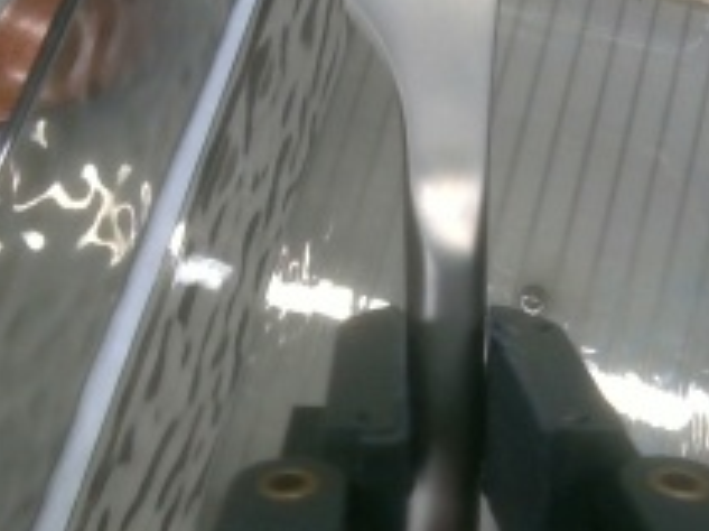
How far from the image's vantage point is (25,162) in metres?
0.16

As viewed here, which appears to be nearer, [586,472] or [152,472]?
[586,472]

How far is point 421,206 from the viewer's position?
0.279 feet

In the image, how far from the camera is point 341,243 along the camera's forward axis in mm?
217

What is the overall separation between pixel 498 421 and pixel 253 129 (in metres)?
0.10

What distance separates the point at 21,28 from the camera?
215mm

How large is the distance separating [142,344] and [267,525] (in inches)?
3.20

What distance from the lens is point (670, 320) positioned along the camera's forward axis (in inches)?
8.12

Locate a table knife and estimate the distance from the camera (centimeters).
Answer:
(431, 216), 8.5 centimeters

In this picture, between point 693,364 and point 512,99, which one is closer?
point 693,364

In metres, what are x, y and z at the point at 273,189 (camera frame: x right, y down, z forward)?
(-0.021, -0.020, 0.196)

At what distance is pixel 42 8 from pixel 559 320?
0.566ft

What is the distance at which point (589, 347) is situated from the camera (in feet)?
0.67

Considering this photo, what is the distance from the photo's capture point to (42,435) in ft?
0.63

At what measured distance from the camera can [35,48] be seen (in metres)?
0.21

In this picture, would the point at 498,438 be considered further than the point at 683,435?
No

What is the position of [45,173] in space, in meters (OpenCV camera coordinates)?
(-0.068, -0.020, 0.164)
